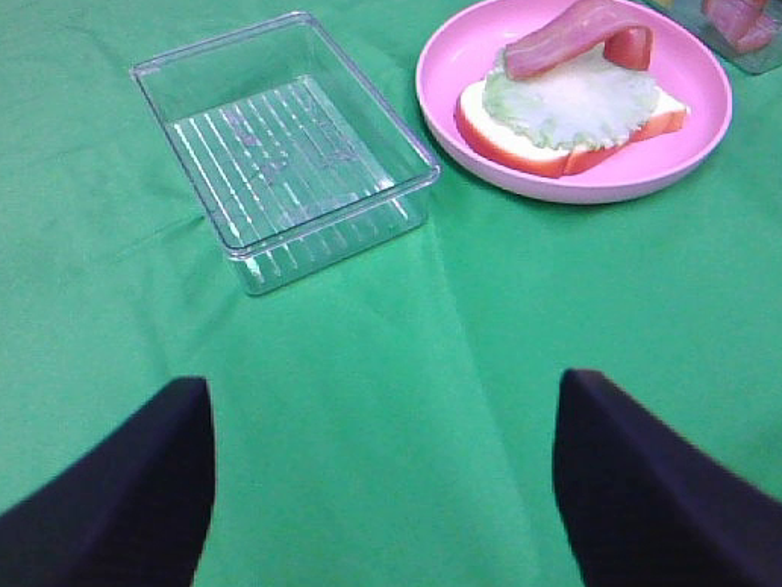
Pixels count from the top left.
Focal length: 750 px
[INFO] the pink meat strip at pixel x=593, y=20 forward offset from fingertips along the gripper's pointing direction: 420 mm
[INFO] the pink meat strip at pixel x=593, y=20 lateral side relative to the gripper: right
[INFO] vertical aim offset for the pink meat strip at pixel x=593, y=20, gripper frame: 24 mm up
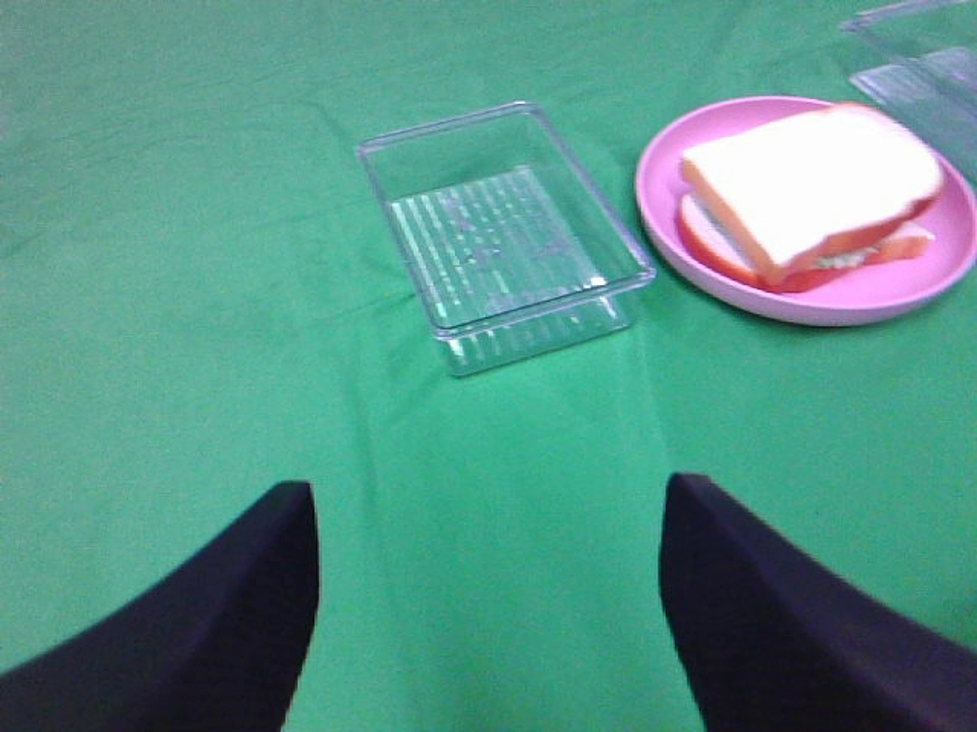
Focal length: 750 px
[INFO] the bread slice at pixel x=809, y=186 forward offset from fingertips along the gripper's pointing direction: 368 mm
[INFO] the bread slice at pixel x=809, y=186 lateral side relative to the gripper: right
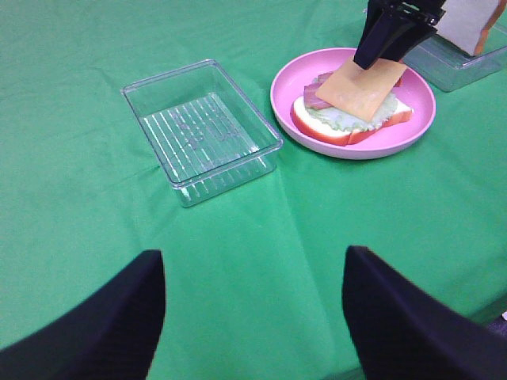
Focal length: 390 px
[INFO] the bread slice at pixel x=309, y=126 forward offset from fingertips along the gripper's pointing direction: 376 mm
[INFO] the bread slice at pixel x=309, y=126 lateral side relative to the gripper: right
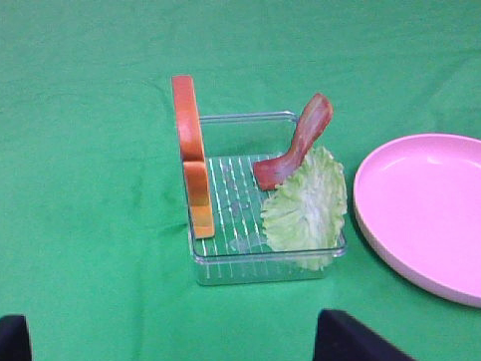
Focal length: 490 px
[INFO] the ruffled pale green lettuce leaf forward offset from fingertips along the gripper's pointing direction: 353 mm
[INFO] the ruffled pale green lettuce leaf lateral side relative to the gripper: right
